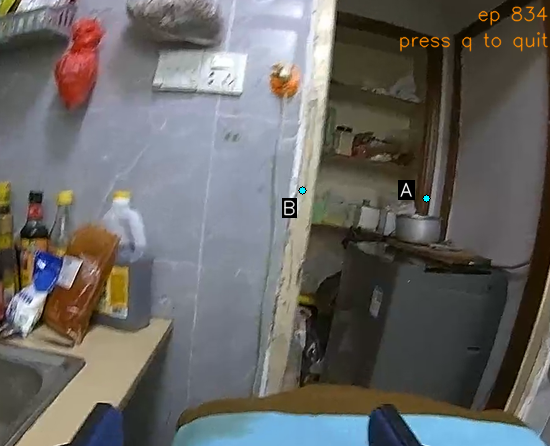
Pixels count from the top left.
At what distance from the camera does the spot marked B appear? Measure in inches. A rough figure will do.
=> 30
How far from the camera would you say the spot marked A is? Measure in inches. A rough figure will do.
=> 78
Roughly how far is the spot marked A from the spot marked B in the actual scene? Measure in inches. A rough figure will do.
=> 57
